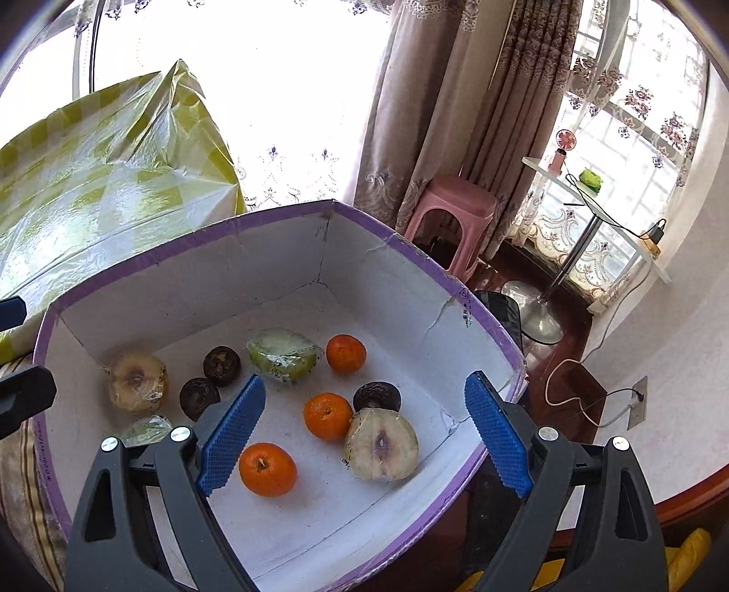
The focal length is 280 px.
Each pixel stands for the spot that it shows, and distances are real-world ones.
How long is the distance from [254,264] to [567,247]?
1694mm

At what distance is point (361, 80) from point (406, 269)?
938 mm

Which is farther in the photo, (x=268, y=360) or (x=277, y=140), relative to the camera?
(x=277, y=140)

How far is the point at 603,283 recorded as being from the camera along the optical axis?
3.919 ft

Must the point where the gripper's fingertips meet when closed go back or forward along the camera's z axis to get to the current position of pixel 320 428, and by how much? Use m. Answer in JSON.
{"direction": "forward", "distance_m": 0.078}

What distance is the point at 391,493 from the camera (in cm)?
19.4

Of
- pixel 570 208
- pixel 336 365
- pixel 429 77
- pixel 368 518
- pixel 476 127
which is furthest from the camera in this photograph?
pixel 570 208

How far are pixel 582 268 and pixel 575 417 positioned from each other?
2.861 feet

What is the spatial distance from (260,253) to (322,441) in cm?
18.6

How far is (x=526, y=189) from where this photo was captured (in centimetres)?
112.4

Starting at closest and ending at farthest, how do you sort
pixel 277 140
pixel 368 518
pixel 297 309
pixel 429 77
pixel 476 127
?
pixel 368 518 < pixel 297 309 < pixel 429 77 < pixel 277 140 < pixel 476 127

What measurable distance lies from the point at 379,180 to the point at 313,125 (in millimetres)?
328

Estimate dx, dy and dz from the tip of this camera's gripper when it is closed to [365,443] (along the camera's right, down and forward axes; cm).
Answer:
(-0.2, 7.3, 6.9)

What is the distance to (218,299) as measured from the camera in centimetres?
25.9

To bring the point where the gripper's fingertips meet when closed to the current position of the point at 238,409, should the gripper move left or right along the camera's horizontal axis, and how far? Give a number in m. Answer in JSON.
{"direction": "left", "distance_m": 0.047}

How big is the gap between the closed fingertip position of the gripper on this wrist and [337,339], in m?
0.135

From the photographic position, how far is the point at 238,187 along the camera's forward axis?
0.857 feet

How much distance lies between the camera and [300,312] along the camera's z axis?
0.311 metres

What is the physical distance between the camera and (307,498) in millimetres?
183

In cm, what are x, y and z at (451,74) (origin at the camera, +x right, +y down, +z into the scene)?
(27.1, -72.8, 64.8)

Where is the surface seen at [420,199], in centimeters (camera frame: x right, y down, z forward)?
(21.6, -41.2, 105.5)

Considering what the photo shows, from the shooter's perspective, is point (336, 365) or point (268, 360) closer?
point (268, 360)

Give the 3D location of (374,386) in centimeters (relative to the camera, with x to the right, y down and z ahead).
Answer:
(0.7, 7.3, 23.5)

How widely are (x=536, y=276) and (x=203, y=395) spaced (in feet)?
5.630

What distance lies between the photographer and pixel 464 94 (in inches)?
29.78

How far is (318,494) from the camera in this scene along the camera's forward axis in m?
0.188

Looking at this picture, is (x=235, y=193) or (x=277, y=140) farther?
(x=277, y=140)
